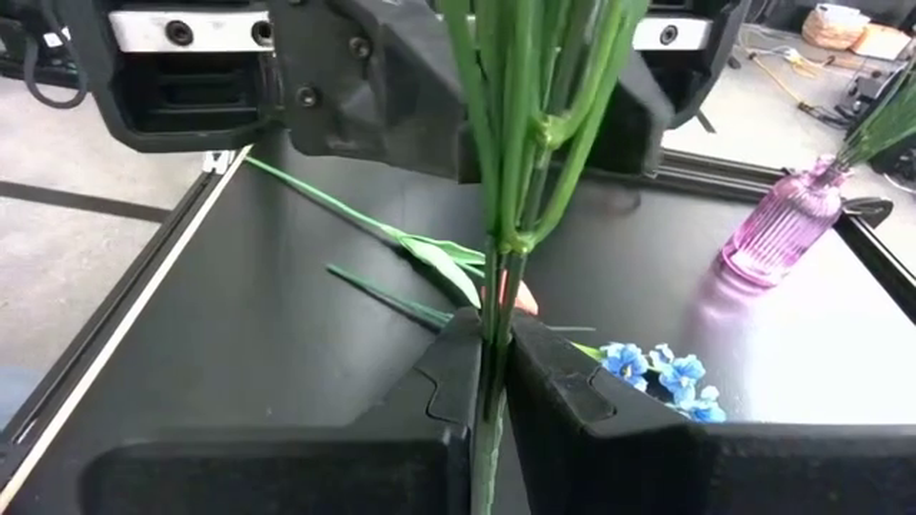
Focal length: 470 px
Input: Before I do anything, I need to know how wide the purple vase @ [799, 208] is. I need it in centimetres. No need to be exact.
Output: Looks like 6 centimetres.
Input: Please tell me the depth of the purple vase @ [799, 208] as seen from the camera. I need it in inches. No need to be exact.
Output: Around 17 inches.
